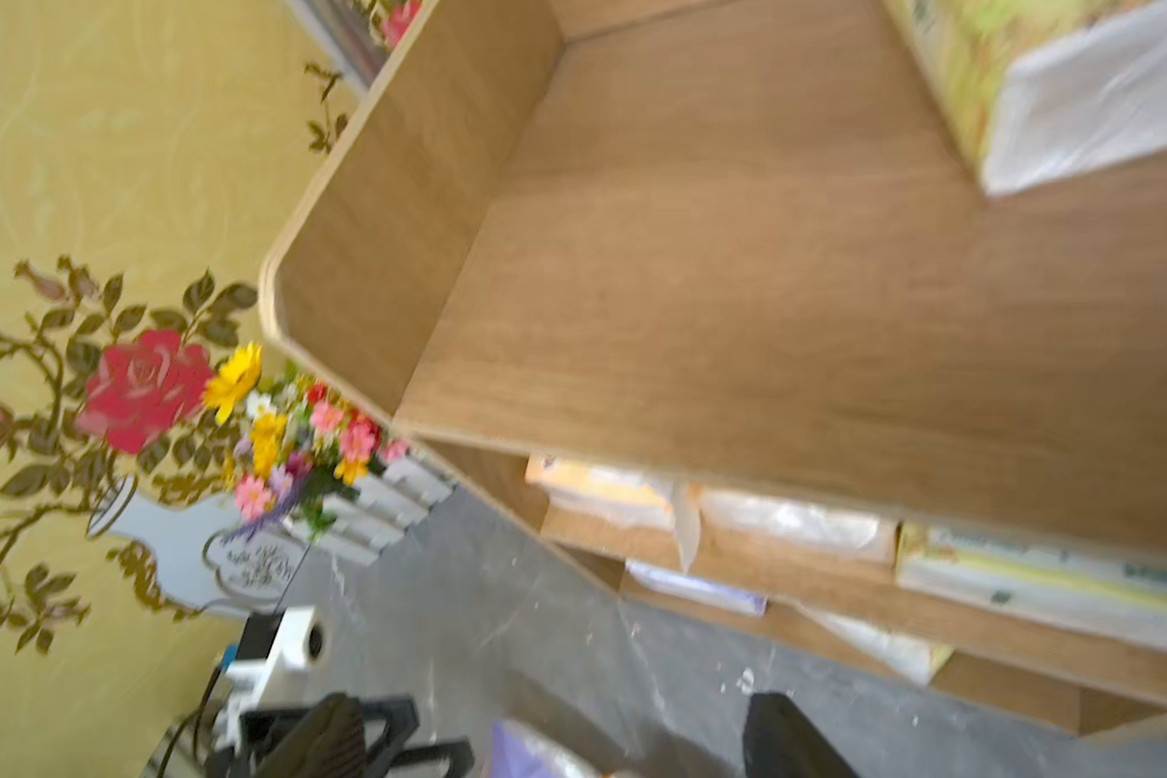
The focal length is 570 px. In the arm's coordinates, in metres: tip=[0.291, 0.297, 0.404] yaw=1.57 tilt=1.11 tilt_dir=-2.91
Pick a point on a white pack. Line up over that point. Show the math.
White pack: at (1055, 590)
Where the gripper would land: (672, 760)
Gap right in the picture: about 0.126 m
Gap up in the picture: about 0.056 m
Picture right, in the arm's axes = (cos(yaw), sin(yaw)) = (cos(1.57), sin(1.57)) = (0.001, 1.000)
Picture up, in the arm's axes = (-sin(yaw), cos(yaw)) = (-1.000, 0.001)
Move = gap right * picture right + gap up * picture up = 0.126 * (0.001, 1.000) + 0.056 * (-1.000, 0.001) = (-0.056, 0.126) m
Goal = tip + move = (0.291, 0.297) + (-0.056, 0.126) = (0.235, 0.423) m
Distance to move = sqrt((-0.056)^2 + 0.126^2) = 0.138 m
Lined up to begin with (within 0.02 m)? 0.138 >= 0.02, so no
